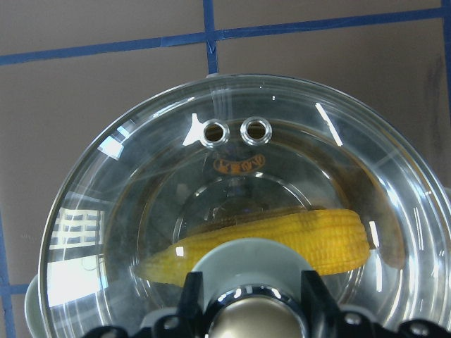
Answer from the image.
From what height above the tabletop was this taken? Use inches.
around 13.1 inches
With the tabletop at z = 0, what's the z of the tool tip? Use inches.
around 6.9 inches
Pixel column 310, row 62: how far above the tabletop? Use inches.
around 0.0 inches
